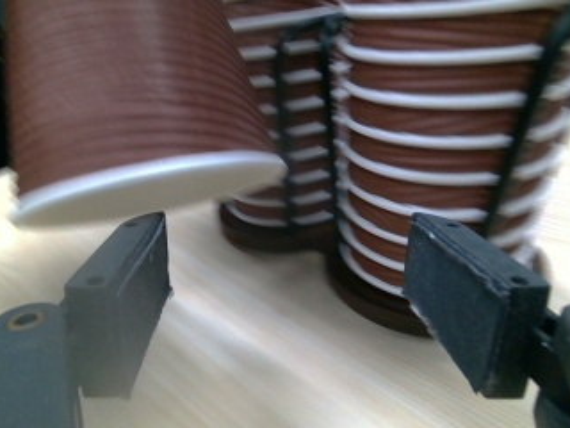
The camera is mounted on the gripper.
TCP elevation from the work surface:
3.1 inches
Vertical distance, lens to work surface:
5.5 inches
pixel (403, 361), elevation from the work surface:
0.0 inches
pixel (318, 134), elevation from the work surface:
2.8 inches
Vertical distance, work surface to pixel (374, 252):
1.3 inches
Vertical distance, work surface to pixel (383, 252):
1.4 inches
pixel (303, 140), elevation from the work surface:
2.7 inches
